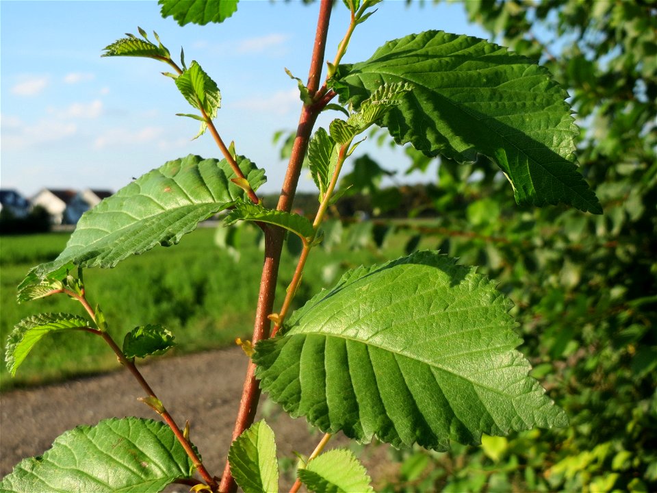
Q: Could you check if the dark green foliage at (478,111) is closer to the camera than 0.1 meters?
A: nope
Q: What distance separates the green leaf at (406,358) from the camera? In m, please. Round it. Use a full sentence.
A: The green leaf at (406,358) lies at roughly 0.28 meters from the camera.
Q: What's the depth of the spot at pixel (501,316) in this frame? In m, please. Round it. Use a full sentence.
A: The camera depth at the spot at pixel (501,316) is 0.29 meters.
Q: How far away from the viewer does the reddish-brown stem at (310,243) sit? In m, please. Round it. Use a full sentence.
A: The reddish-brown stem at (310,243) lies at roughly 0.29 meters from the camera.
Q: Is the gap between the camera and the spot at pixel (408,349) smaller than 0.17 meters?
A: nope
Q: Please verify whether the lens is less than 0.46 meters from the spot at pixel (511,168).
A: yep
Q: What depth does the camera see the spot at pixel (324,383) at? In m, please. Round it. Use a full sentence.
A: The photo places the spot at pixel (324,383) at a depth of 0.28 meters.
